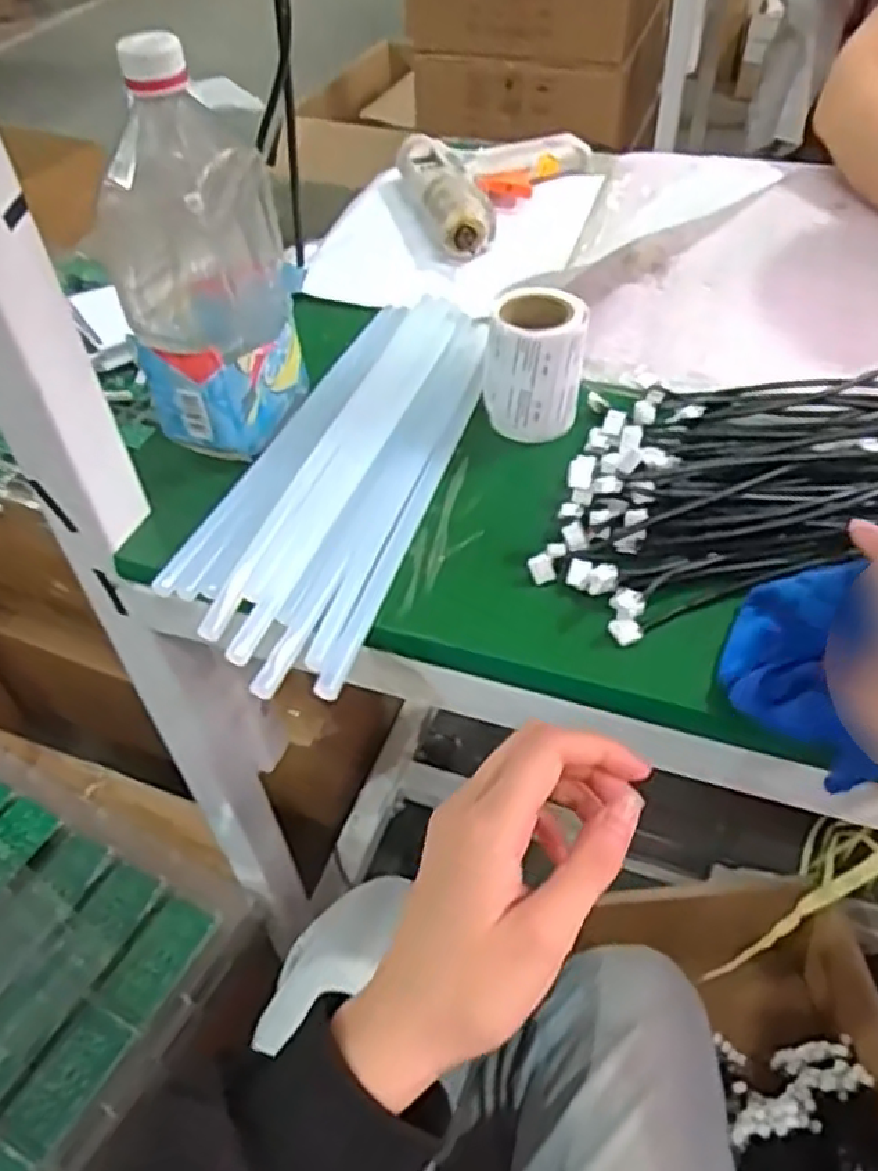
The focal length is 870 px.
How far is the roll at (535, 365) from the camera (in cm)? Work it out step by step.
Opposite edges: (543, 287), (522, 443)
Actual span ≈ 9.6 cm
Apparent span = √((543 - 522)² + (443 - 287)²) = 157 px
Distance = focal length × actual span / apparent span = 870 × 9.6 / 157 = 53.2 cm
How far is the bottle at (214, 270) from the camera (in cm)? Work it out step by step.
Opposite edges: (149, 32), (233, 460)
Actual span ≈ 24.4 cm
Apparent span = √((233 - 149)² + (460 - 32)²) = 436 px
Distance = focal length × actual span / apparent span = 870 × 24.4 / 436 = 48.7 cm
